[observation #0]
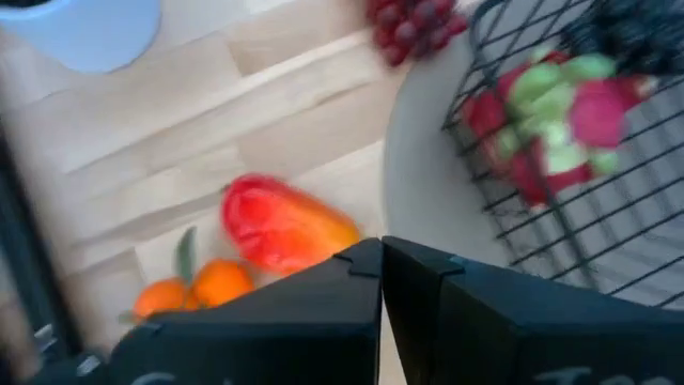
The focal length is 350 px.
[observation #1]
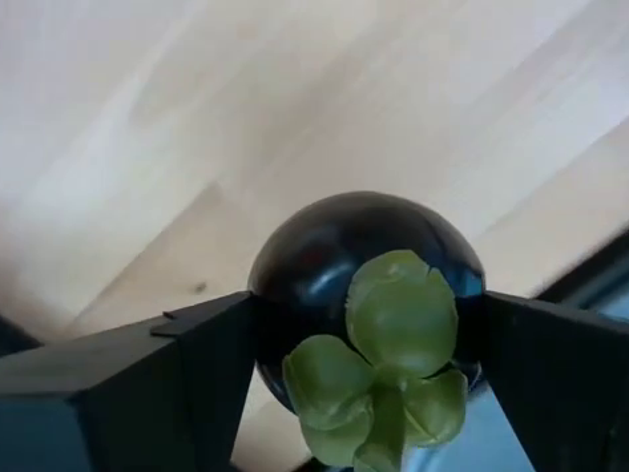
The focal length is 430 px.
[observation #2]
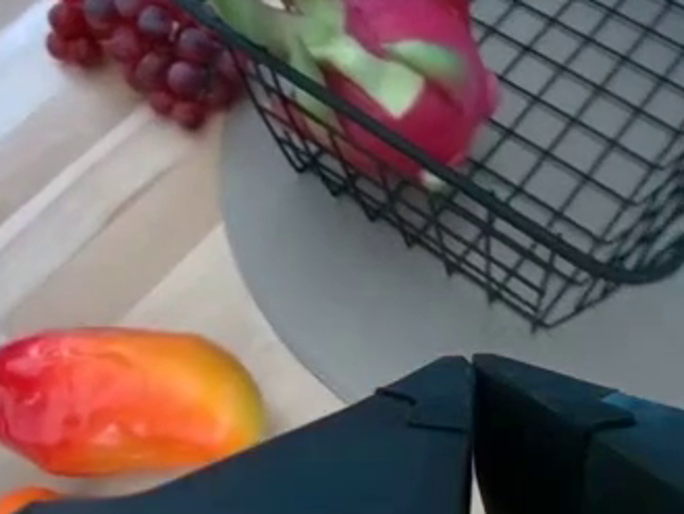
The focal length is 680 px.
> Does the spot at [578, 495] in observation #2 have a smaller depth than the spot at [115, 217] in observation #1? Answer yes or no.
Yes
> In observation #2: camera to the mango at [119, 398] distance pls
27.3 cm
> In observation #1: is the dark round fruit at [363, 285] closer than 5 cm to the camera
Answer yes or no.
No
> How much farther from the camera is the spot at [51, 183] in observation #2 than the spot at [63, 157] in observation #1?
22.5 cm
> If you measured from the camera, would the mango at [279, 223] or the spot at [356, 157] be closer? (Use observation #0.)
The mango at [279, 223]
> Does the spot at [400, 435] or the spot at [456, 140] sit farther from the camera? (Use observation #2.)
The spot at [456, 140]
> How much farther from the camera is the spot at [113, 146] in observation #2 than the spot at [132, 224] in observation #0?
12.6 cm
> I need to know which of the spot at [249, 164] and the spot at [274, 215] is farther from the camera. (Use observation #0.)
The spot at [249, 164]
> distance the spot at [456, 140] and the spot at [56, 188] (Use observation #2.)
22.7 cm
